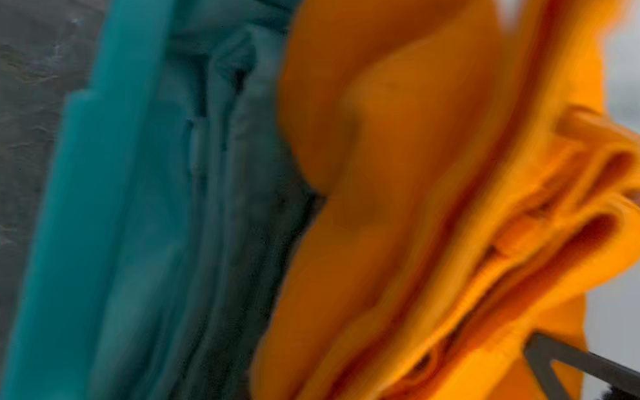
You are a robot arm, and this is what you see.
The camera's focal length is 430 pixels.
- How far does the camera sit from the point at column 627, row 396? Round it. Tell me briefly.
- Somewhere near 25 cm.
- How far from the camera would you say the point at column 285, row 380 is? Round it. Tell me briefly.
- The camera is 8 cm from the point at column 285, row 380.
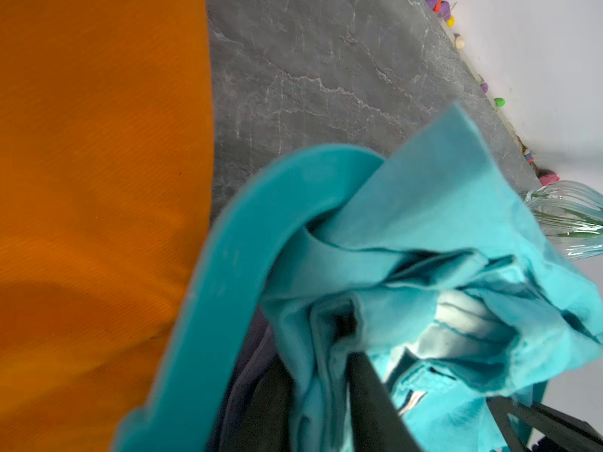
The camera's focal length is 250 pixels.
- How far does the camera sit from the point at column 32, row 388? Round it. Tell me briefly.
- Somewhere near 9 cm.
- How far from the camera would you say the point at column 216, row 55 is? Round it. Tell me briefly.
- The camera is 13 cm from the point at column 216, row 55.
